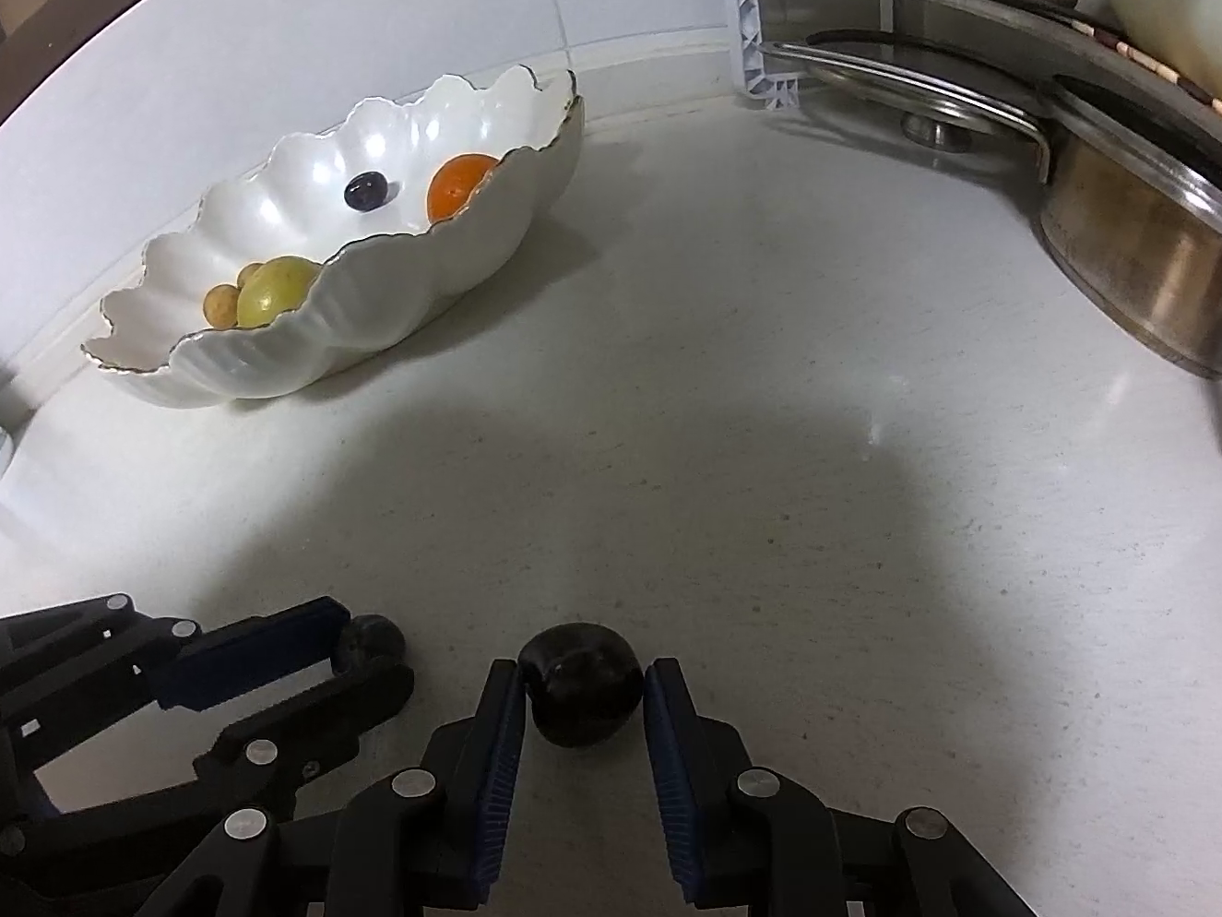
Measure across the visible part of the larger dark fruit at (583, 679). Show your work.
Real size ≈ 2.8 cm
Opposite edges: (568, 624), (600, 741)
Apparent size = sqrt((600 - 568)^2 + (741 - 624)^2) = 121 px
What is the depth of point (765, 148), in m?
0.289
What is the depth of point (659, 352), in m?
0.198
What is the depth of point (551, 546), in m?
0.163
